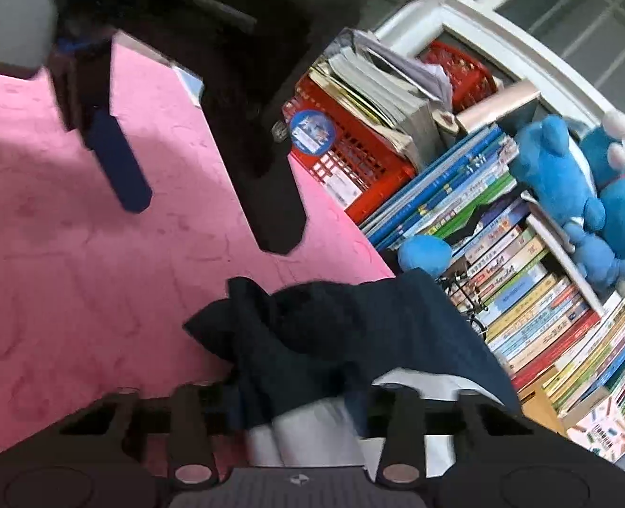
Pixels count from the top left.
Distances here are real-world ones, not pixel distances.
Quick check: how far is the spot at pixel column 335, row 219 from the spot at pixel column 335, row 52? Straight line: 32.0 cm.
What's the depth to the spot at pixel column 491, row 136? Depth: 46.9 cm.
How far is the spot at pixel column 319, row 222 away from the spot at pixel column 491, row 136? Approximately 30.4 cm.
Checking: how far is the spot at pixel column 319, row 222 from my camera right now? I'd say 42.6 cm.
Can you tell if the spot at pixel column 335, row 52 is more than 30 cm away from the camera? yes
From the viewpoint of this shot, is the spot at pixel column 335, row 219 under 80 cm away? yes
